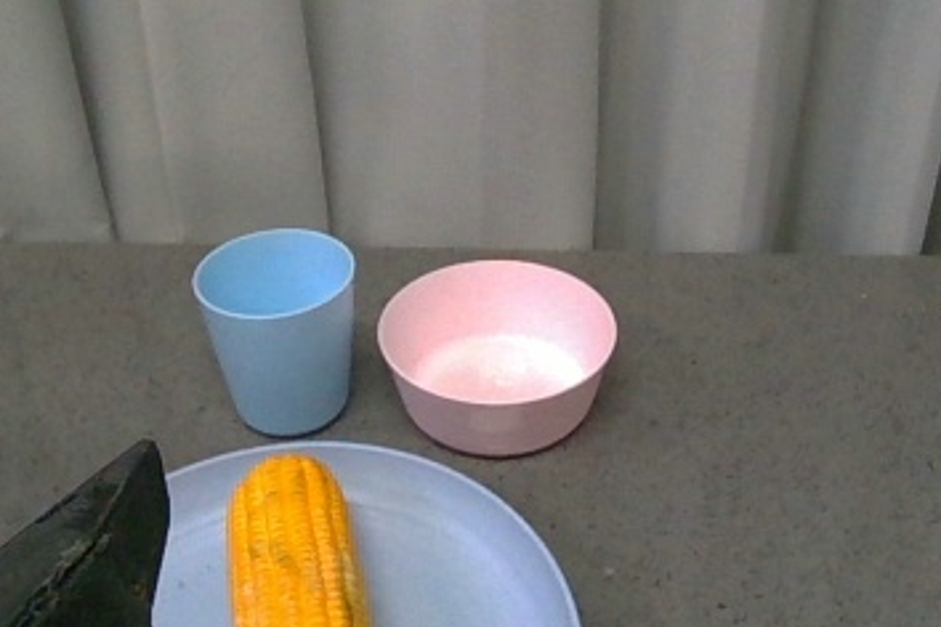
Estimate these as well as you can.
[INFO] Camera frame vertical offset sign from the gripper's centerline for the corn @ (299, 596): down
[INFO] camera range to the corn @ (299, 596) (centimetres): 38.6
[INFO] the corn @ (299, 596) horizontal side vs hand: left
